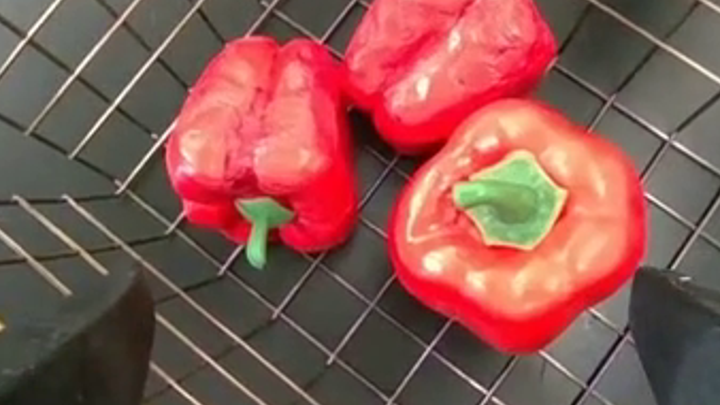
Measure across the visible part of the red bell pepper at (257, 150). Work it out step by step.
True span ≈ 6.3 cm
Edge pixels: (166, 164), (347, 138)
Span in the image = √((347 - 166)² + (164 - 138)²) = 183 px
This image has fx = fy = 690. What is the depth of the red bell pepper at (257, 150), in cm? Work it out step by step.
Distance = focal length × true span / span in the image = 690 × 6.3 / 183 = 23.8 cm
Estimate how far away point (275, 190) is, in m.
0.232
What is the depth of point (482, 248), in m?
0.205
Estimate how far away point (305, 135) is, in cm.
23.4
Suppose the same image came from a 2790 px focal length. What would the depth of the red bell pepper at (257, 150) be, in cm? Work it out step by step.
Distance = focal length × true span / span in the image = 2790 × 6.3 / 183 = 96.0 cm
